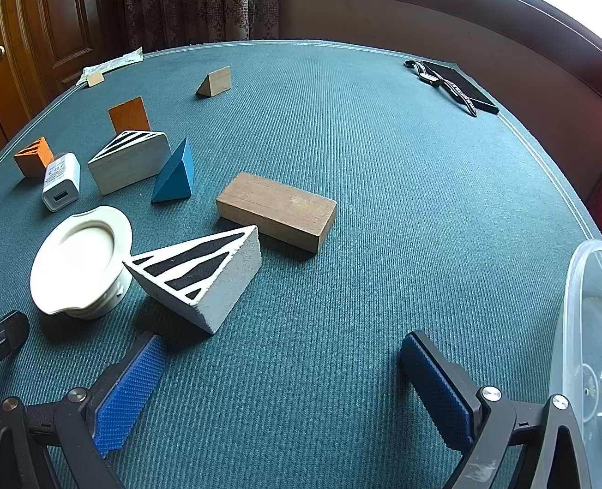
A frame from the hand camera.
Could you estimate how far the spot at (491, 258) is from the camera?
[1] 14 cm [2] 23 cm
1
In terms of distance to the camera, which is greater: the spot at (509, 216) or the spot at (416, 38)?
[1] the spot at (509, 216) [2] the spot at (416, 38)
2
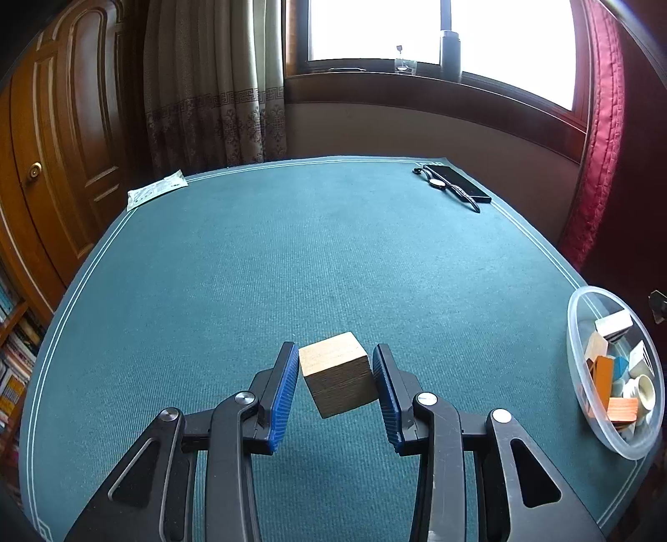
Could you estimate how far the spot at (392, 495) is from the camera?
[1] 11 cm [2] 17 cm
1
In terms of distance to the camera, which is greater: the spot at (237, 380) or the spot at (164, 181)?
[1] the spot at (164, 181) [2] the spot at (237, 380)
1
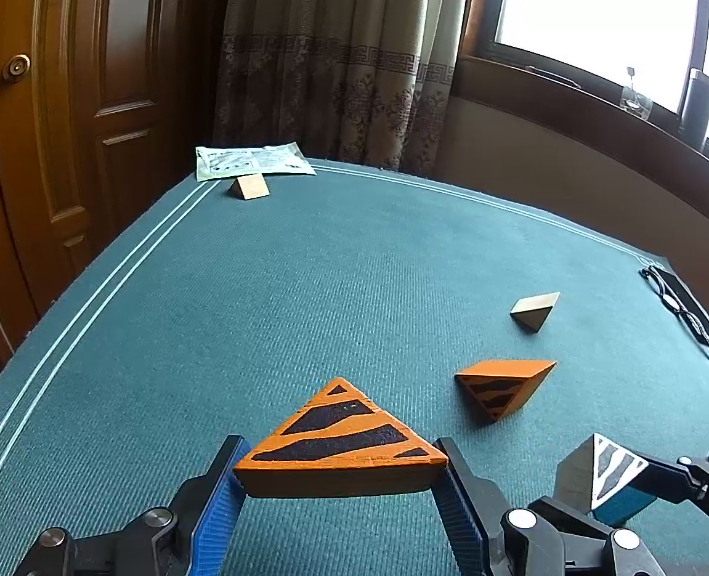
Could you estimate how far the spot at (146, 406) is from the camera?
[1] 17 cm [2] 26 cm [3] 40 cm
1
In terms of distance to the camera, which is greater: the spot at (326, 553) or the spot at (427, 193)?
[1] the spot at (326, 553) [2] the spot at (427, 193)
2
